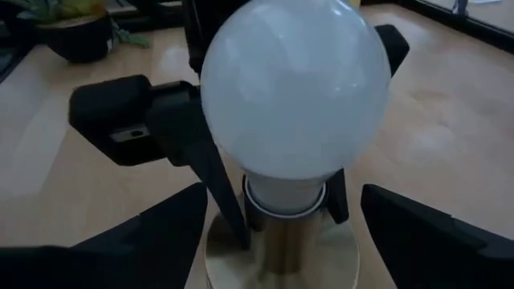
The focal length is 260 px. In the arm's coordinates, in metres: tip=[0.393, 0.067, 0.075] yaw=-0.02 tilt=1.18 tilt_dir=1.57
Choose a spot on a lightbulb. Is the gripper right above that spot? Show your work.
Lightbulb: at (289, 104)
Going straight down, the gripper lands at: (284, 190)
Offset right in the picture ≈ -0.001 m
Offset up in the picture ≈ -0.010 m (measured parallel to the ground, though from here the point appears above the landing spot)
Picture right, in the arm's axes = (cos(yaw), sin(yaw)) = (cos(-0.02), sin(-0.02)) = (1.000, -0.020)
Picture up, in the arm's axes = (-sin(yaw), cos(yaw)) = (0.020, 1.000)
Move = offset right · picture right + offset up · picture up = -0.001 · (1.000, -0.020) + (-0.010) · (0.020, 1.000) = (-0.001, -0.010) m
New position = tip + move = (0.393, 0.067) + (-0.001, -0.010) = (0.392, 0.057) m
Distance to move = √((-0.001)² + (-0.010)²) = 0.010 m
Lined up (within 0.02 m)? 0.010 < 0.02, so yes
